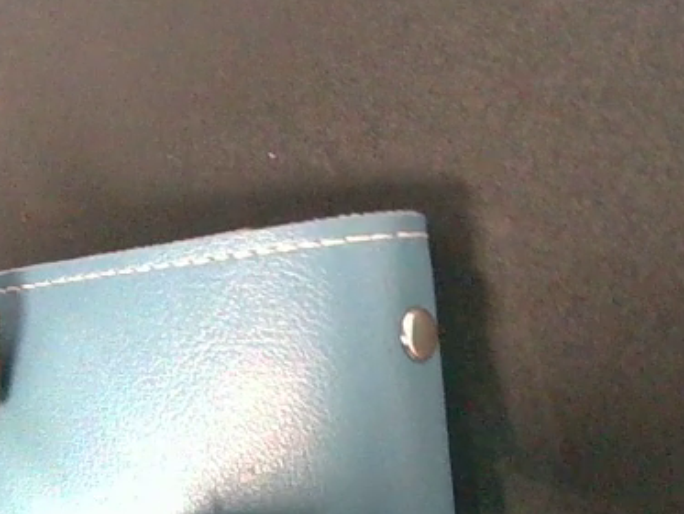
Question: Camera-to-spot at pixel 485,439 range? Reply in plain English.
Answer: From the lens, the spot at pixel 485,439 is about 9.8 cm away.

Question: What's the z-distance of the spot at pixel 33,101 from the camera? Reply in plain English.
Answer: The depth at the spot at pixel 33,101 is 12.9 cm.

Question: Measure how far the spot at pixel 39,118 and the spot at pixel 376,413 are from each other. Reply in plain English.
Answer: Measured in 3D, the distance from the spot at pixel 39,118 to the spot at pixel 376,413 is 8.3 cm.

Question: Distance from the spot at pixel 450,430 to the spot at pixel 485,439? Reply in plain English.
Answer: Measured in 3D, the distance from the spot at pixel 485,439 to the spot at pixel 450,430 is 0.5 cm.

